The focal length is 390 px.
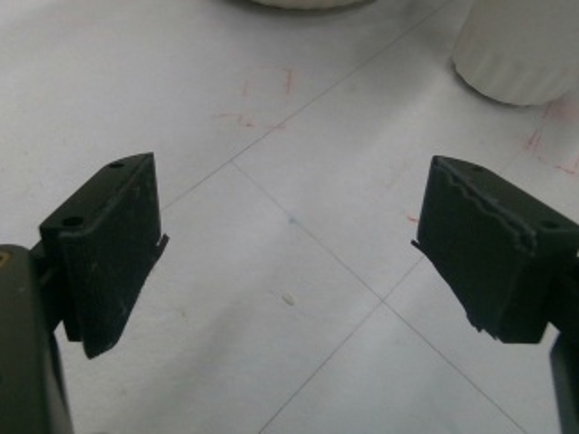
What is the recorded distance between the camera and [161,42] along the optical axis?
221 millimetres

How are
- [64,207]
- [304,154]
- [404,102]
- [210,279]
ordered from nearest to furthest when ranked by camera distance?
1. [64,207]
2. [210,279]
3. [304,154]
4. [404,102]

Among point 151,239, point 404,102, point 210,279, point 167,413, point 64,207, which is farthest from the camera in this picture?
point 404,102

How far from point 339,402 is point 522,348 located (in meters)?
0.073

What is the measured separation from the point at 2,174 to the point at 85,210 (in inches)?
5.28

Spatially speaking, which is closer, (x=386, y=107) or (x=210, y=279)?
(x=210, y=279)

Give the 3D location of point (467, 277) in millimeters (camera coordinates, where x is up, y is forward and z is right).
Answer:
(-14, 94, 41)

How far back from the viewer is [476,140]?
201 millimetres

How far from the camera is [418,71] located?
22.2 cm

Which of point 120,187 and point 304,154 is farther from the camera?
point 304,154

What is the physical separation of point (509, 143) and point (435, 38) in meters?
0.080

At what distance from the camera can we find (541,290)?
0.080 meters

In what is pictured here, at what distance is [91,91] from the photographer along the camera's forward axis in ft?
0.656

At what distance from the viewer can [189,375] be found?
13.8cm

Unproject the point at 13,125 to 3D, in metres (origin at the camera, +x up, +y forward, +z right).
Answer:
(0.046, 0.185, -0.137)

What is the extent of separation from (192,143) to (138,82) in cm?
5.3

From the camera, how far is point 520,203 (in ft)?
0.279

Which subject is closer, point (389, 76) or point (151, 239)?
point (151, 239)

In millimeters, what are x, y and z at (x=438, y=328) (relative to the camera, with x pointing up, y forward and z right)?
(-43, 154, 57)

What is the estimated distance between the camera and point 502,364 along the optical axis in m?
0.149

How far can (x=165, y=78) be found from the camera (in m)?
0.208

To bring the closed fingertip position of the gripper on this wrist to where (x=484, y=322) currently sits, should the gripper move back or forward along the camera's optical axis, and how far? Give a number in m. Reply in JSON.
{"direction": "back", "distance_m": 0.019}

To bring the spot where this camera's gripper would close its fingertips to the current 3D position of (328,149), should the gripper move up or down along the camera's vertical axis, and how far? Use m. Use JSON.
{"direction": "up", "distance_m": 0.028}

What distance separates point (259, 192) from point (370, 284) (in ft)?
0.204

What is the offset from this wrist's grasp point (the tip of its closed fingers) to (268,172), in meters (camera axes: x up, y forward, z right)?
(0.016, 0.075, -0.008)

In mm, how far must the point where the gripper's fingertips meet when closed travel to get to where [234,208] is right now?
69

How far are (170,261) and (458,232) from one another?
0.110 metres
